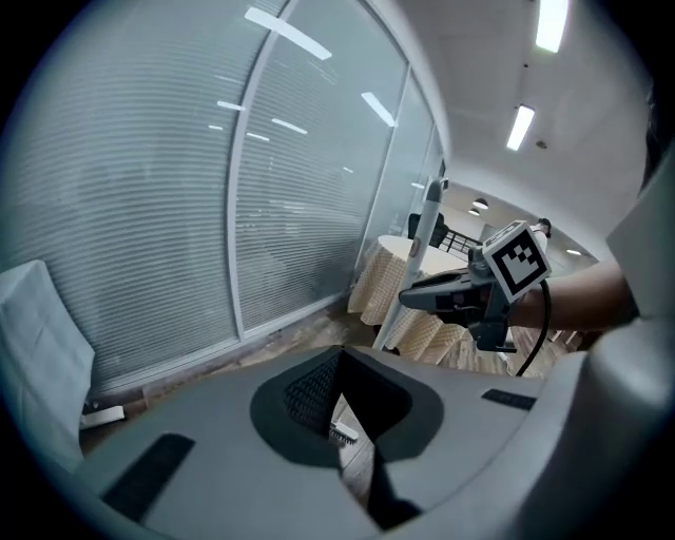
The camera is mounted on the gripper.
What's the distance from my viewpoint to point (450, 351)? Answer: approximately 1207 mm
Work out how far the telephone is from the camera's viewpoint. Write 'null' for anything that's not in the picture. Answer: null
